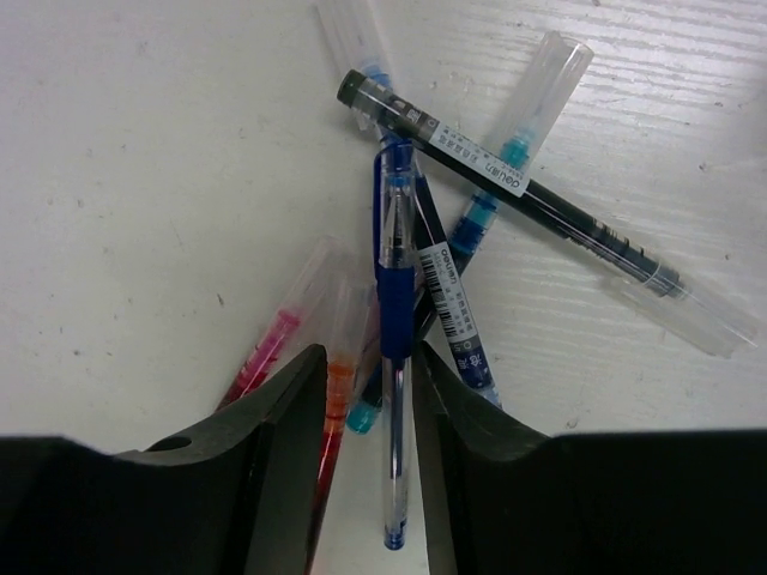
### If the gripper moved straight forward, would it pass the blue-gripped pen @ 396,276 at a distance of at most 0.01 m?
no

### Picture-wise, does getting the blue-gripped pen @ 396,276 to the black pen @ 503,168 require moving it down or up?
up

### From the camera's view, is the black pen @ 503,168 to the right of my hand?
yes

